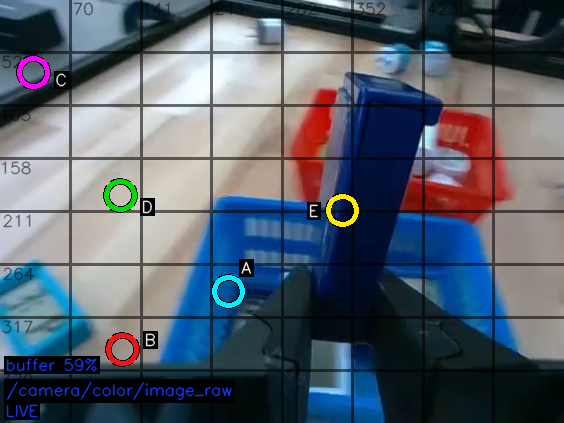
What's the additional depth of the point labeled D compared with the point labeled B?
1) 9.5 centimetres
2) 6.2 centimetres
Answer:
1
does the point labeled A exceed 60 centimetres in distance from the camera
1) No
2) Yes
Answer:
1
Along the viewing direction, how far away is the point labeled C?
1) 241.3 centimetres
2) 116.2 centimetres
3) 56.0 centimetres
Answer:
1
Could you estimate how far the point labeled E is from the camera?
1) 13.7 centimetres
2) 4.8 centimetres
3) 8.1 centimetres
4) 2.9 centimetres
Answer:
3
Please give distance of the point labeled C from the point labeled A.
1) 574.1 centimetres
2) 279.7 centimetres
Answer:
2
